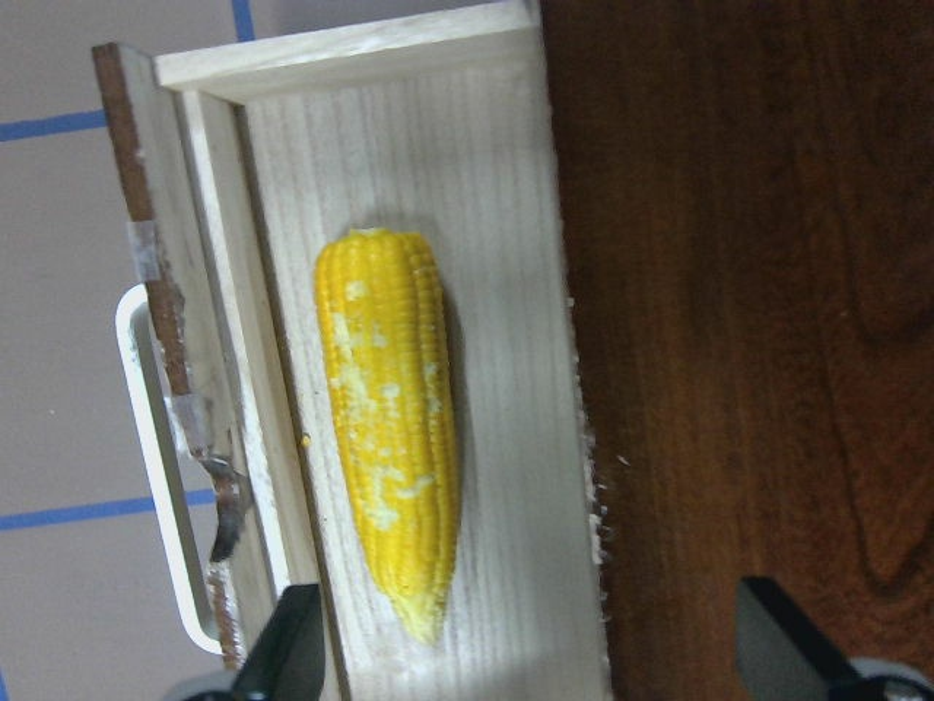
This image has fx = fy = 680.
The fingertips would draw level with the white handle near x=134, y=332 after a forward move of 11.9 centimeters.
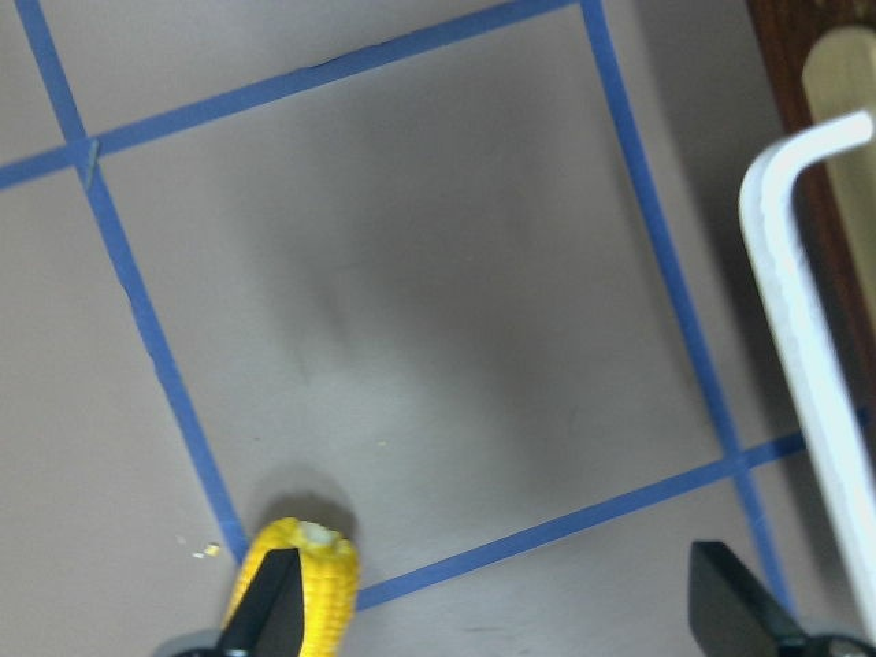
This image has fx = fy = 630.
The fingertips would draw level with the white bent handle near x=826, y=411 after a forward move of 1.1 centimeters.
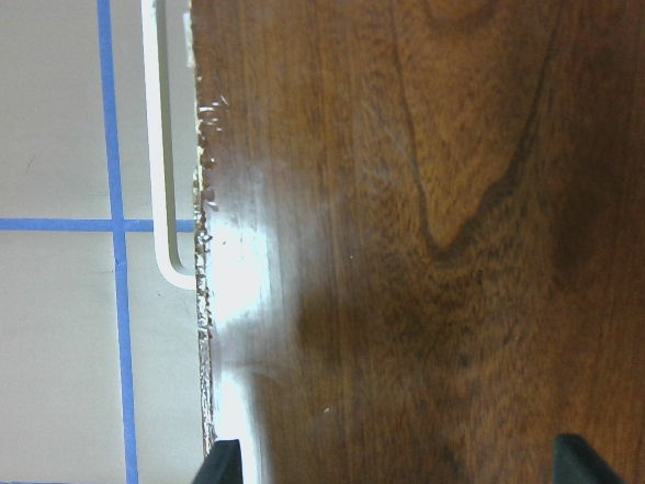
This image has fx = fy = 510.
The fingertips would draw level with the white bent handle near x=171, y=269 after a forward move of 11.2 centimeters.
